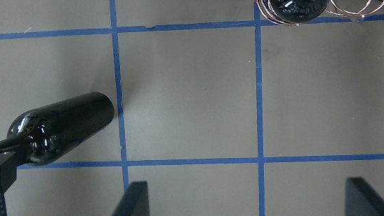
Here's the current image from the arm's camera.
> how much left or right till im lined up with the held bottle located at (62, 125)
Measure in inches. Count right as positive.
-9
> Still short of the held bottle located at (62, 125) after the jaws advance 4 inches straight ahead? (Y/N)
Y
